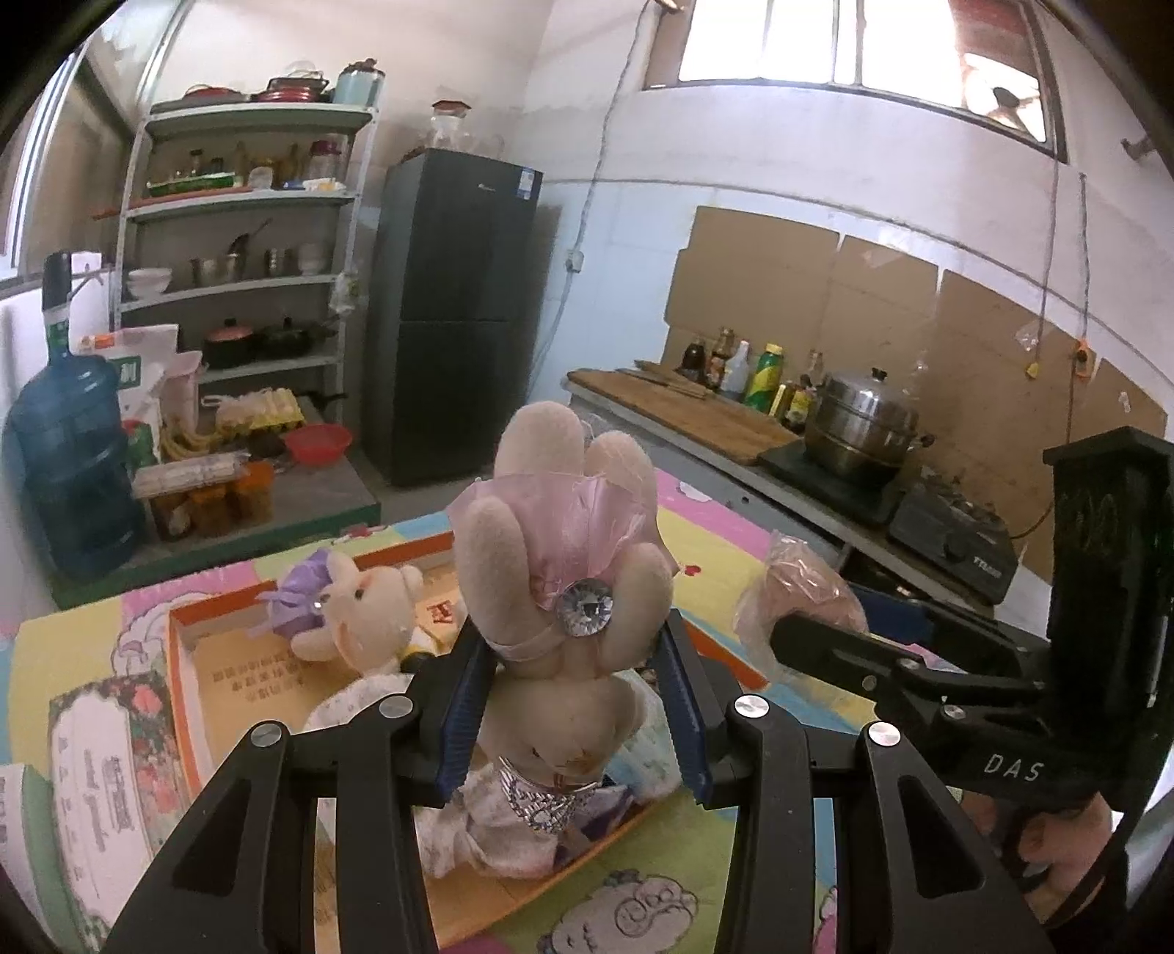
Flicking between left and right images of a stereo camera here, which would appear to jump more: the bunny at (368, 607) or the beige plush bear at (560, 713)?

the beige plush bear

Which half of the photo should I crop off to remove the bunny, left or right?

left

Would denying that the beige plush bear is to the left of the bunny be a mistake?

no

If a camera held a short fixed distance away must tile images to capture a whole object, which of the dark fridge at (450, 336) or the beige plush bear would need fewer tiles?

the beige plush bear

If the camera may only move in a straight line, which of the beige plush bear or the bunny is the shorter trip to bump?

the beige plush bear

